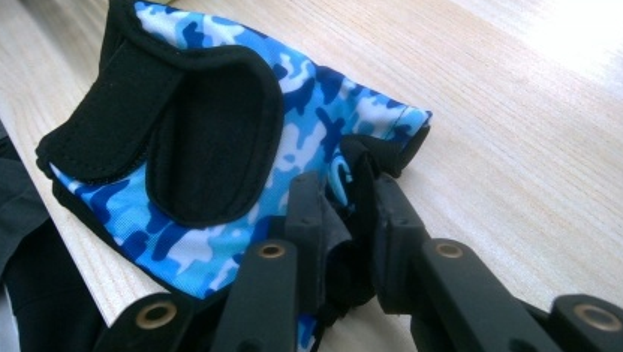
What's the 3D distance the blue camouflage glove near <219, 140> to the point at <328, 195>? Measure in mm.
33 millimetres.

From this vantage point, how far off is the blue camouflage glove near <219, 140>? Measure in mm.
88 millimetres.

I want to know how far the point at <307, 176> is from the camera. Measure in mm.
89 millimetres.

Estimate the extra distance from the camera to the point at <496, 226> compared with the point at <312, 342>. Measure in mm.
28 millimetres.

